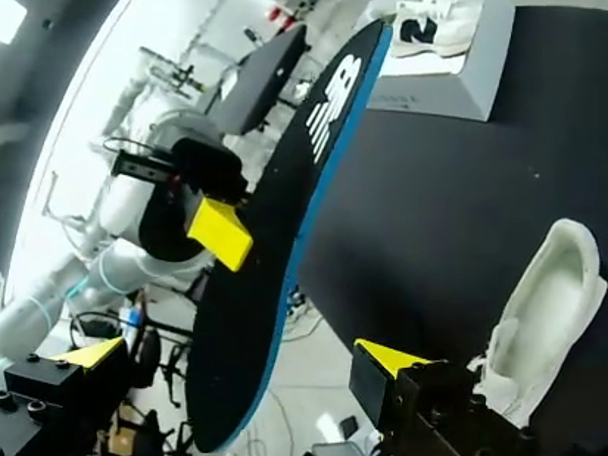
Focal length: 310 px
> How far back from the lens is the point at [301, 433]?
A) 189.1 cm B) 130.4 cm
B
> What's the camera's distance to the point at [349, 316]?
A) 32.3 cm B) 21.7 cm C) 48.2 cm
C
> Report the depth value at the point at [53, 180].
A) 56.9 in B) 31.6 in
A
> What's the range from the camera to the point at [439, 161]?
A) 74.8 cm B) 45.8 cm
B
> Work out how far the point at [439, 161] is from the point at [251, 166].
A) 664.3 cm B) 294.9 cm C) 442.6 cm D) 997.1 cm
B
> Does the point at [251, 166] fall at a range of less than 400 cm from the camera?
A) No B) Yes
B
